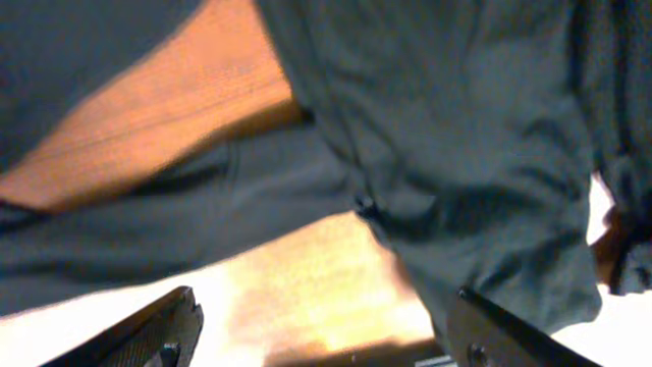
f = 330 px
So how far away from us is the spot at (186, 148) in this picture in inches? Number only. 12.0
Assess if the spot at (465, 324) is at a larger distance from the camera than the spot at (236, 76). No
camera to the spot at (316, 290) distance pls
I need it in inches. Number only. 14.1
